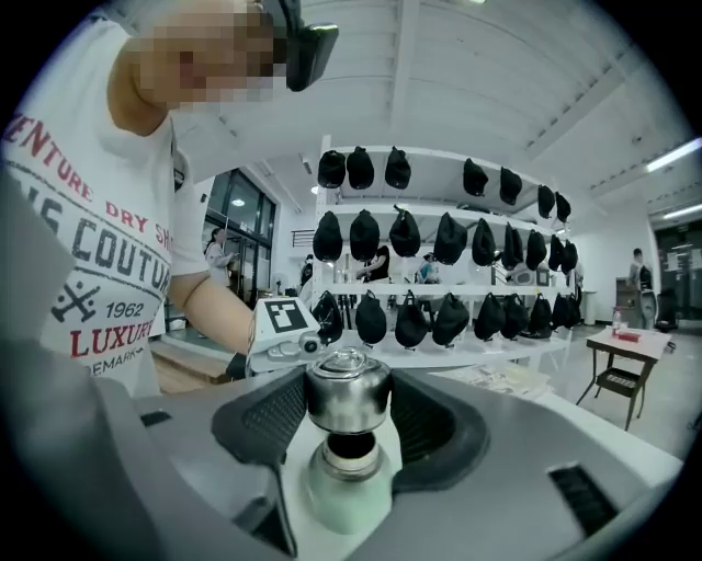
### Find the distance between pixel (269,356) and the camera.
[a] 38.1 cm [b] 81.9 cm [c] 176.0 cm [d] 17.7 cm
[d] 17.7 cm

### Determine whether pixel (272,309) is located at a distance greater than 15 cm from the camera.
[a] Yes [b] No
[a] Yes

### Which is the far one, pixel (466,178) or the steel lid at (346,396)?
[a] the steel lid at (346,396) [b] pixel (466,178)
[b] pixel (466,178)

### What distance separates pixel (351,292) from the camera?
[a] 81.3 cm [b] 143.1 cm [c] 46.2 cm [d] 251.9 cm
[a] 81.3 cm

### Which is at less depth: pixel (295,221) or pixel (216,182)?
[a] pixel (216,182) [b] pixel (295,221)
[a] pixel (216,182)

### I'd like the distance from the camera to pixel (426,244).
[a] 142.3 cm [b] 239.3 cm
[a] 142.3 cm

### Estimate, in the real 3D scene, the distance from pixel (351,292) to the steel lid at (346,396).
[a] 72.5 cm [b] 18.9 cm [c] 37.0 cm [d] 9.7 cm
[a] 72.5 cm

